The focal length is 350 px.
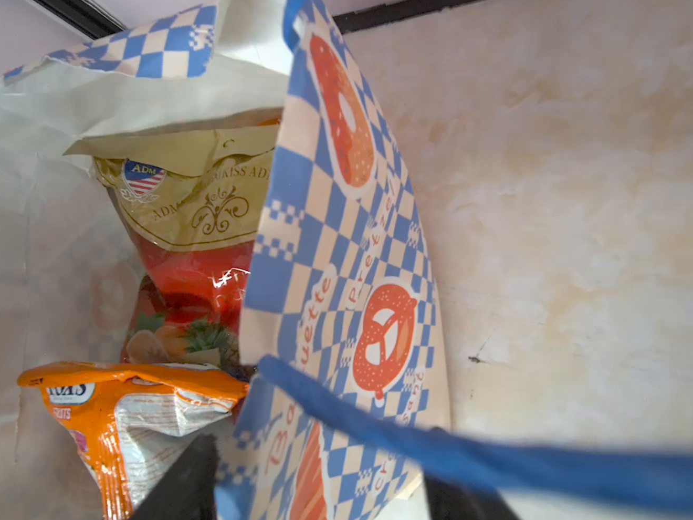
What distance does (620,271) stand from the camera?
0.804ft

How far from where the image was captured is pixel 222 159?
0.705 feet

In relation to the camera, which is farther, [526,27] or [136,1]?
[136,1]

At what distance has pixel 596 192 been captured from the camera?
0.258 meters

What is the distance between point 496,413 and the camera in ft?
0.867

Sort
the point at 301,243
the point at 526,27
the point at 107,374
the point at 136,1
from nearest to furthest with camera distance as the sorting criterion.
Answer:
the point at 301,243 < the point at 107,374 < the point at 526,27 < the point at 136,1

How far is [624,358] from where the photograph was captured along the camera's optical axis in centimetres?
23.6

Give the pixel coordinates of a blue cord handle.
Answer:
(566, 466)

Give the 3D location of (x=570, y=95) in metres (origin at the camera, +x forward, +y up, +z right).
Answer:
(0.276, 0.116, 0.166)

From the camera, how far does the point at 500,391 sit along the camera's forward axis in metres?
0.265

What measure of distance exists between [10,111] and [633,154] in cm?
38.2

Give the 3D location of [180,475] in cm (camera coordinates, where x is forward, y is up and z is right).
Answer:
(7.5, -4.3, -3.6)

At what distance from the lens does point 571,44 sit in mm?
282

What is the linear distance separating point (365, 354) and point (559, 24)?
299 mm

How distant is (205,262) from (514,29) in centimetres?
30.8

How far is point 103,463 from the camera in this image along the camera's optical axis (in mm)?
170

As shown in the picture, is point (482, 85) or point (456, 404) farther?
point (482, 85)

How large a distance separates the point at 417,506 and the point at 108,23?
2.307 feet

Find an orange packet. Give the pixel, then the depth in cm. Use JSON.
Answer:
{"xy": [113, 406], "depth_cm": 16.8}
